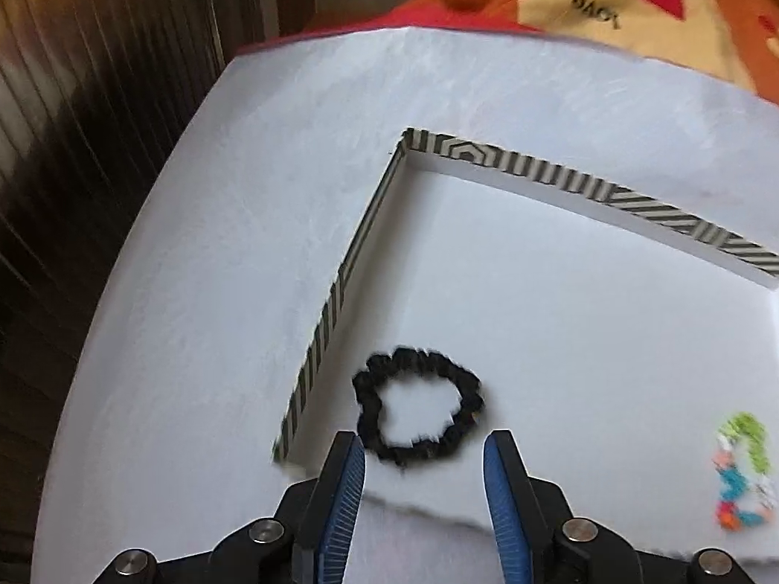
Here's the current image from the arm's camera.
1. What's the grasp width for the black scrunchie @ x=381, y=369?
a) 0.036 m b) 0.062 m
b) 0.062 m
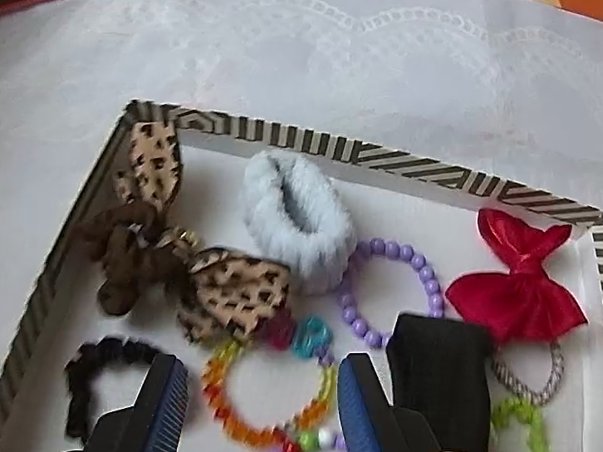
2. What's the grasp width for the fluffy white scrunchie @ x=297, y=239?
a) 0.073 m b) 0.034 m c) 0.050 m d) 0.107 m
c) 0.050 m
